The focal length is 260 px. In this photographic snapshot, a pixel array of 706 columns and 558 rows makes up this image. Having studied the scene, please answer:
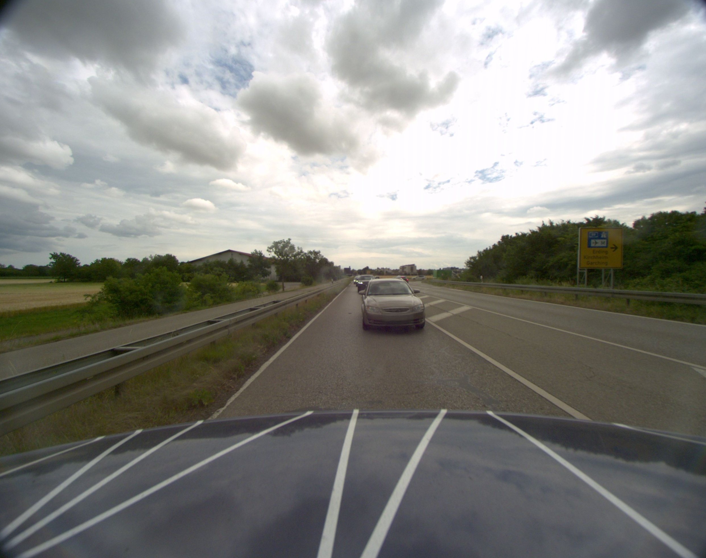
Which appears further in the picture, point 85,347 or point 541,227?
point 541,227

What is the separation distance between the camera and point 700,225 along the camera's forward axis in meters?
16.1

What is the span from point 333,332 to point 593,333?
695cm

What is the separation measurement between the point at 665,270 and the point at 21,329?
36228mm

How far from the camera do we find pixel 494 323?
329 inches

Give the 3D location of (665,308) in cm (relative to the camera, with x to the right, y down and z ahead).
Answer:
(1027, 96, 837)

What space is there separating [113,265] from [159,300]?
263ft

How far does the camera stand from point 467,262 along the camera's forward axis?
1516 inches

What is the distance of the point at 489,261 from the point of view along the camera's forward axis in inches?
1483

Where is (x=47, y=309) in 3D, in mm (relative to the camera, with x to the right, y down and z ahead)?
(-21422, 2151, 18543)

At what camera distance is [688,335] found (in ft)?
20.3

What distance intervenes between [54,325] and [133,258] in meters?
70.1

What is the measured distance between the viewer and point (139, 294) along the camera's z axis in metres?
11.7

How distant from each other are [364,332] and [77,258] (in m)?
100

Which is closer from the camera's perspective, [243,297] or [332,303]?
[332,303]

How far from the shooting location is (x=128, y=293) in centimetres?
1155

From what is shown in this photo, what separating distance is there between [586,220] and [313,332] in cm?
3199

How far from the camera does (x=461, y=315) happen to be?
32.8 feet

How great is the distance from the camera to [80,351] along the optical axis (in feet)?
21.5

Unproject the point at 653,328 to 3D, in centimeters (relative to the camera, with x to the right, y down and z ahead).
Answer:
(834, 136, 706)

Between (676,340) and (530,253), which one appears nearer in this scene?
(676,340)

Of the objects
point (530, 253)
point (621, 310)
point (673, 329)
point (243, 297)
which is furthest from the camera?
point (530, 253)

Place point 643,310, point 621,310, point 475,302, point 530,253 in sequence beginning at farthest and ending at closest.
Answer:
point 530,253 → point 475,302 → point 621,310 → point 643,310
